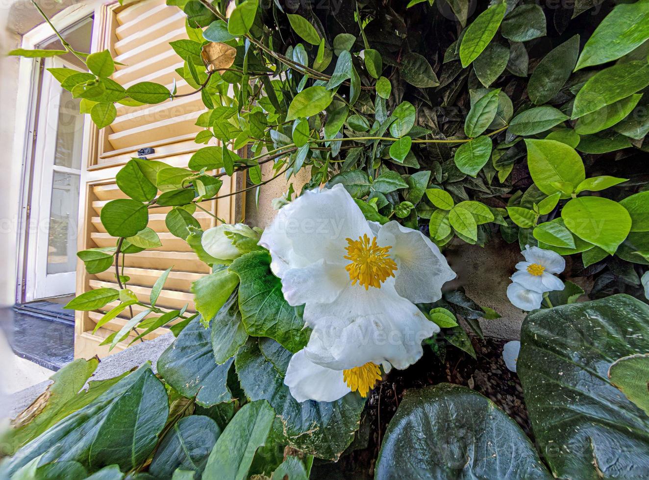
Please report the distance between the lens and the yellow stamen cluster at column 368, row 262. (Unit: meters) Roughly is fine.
0.20 m
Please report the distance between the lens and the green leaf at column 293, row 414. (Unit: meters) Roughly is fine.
0.21 m
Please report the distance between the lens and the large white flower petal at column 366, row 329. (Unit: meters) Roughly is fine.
0.17 m
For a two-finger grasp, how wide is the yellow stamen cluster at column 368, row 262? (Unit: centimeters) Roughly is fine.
3 cm
